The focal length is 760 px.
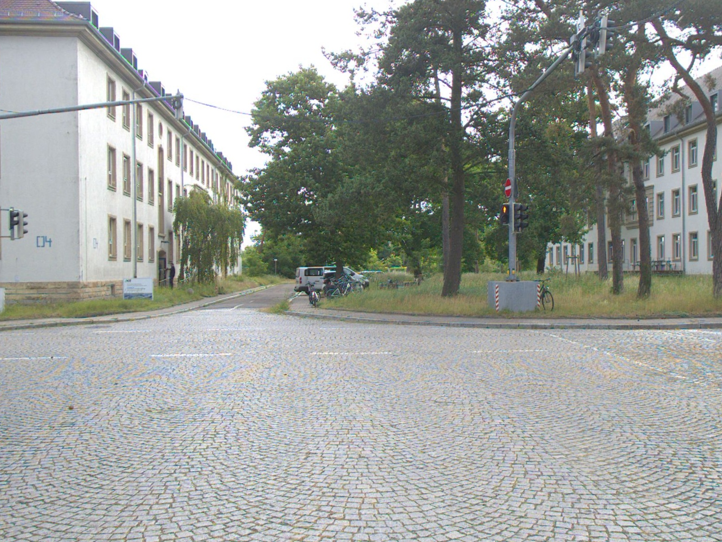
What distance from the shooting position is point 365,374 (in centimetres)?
1130

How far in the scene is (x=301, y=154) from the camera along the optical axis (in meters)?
42.0

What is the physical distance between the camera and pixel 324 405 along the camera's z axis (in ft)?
28.6

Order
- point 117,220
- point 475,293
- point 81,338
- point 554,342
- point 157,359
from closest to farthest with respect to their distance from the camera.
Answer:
point 157,359 → point 554,342 → point 81,338 → point 475,293 → point 117,220

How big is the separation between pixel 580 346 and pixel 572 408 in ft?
23.0

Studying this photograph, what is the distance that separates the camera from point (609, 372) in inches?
448

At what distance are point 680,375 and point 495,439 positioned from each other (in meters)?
5.31

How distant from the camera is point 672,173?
63.1 metres

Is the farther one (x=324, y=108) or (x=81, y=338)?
(x=324, y=108)

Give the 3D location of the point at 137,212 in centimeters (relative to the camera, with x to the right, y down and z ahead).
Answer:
(-1309, -325, 4516)

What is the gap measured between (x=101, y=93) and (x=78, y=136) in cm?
416

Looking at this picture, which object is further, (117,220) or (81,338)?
(117,220)

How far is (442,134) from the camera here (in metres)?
29.0

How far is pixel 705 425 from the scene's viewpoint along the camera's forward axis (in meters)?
7.49

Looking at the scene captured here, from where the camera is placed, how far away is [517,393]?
9.60 metres

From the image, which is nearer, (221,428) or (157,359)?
(221,428)

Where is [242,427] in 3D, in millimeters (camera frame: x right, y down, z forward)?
(-1149, 1440, 7451)

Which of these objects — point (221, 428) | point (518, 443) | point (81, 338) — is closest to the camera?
point (518, 443)

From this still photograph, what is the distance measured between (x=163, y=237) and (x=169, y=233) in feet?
6.94

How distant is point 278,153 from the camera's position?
42.8m

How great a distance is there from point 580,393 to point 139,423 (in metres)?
5.28

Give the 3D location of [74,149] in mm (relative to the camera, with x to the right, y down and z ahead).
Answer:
(-12899, -5238, 34885)

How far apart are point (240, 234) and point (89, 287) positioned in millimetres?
19903
